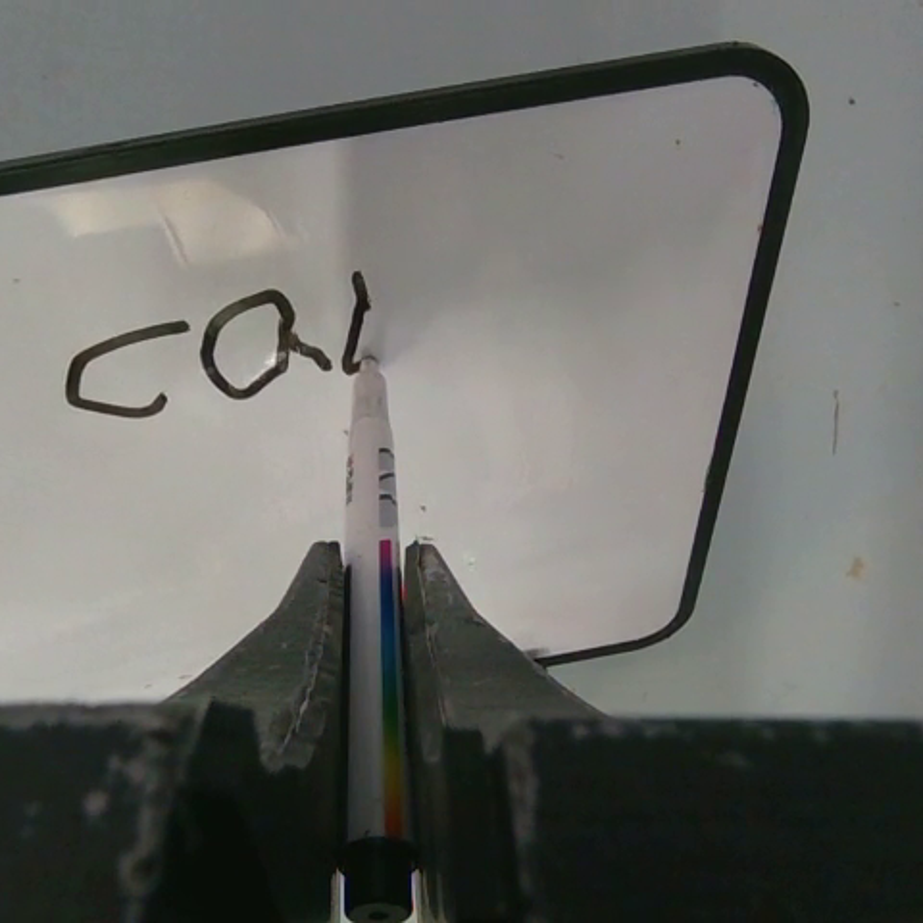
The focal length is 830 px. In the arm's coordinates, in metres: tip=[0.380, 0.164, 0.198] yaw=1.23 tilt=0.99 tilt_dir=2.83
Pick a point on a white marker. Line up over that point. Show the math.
White marker: pixel (374, 558)
Spot straight below the gripper: (407, 553)
Error right in the picture ≈ 0.000 m
Error up in the picture ≈ 0.000 m
Picture right, in the arm's axes = (cos(yaw), sin(yaw)) = (cos(1.23), sin(1.23)) = (0.334, 0.942)
Picture up, in the arm's axes = (-sin(yaw), cos(yaw)) = (-0.942, 0.334)
Move = error right × picture right + error up × picture up = 0.000 × (0.334, 0.942) + 0.000 × (-0.942, 0.334) = (0.000, 0.000) m
Target = tip + move = (0.380, 0.164) + (0.000, 0.000) = (0.380, 0.164) m
Length of the move = √(0.000² + 0.000²) = 0.000 m
Lined up to begin with (within 0.02 m)? 0.000 < 0.02, so yes
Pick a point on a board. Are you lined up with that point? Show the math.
Board: pixel (139, 481)
Spot straight below the gripper: (407, 553)
Error right in the picture ≈ -0.067 m
Error up in the picture ≈ 0.020 m
Picture right, in the arm's axes = (cos(yaw), sin(yaw)) = (cos(1.23), sin(1.23)) = (0.334, 0.942)
Picture up, in the arm's axes = (-sin(yaw), cos(yaw)) = (-0.942, 0.334)
Move = error right × picture right + error up × picture up = -0.067 × (0.334, 0.942) + 0.020 × (-0.942, 0.334) = (-0.041, -0.056) m
Target = tip + move = (0.380, 0.164) + (-0.041, -0.056) = (0.339, 0.108) m
Length of the move = √((-0.041)² + (-0.056)²) = 0.069 m
Lined up (within 0.02 m)? 0.069 ≥ 0.02, so no
